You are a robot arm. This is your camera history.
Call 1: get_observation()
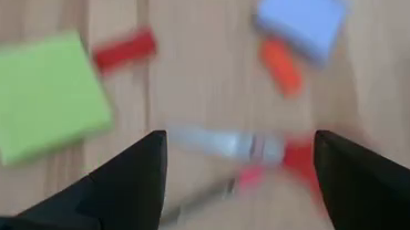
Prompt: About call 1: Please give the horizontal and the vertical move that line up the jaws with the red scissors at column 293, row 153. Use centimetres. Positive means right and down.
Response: [6.0, 9.8]

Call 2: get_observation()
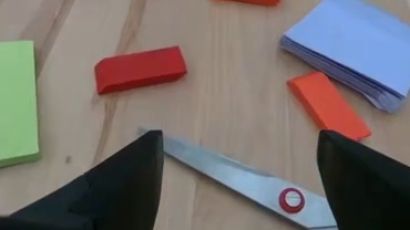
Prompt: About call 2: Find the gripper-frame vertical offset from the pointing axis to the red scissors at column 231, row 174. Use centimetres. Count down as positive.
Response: 4.2

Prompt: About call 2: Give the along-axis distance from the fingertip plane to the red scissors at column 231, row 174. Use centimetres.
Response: 4.5

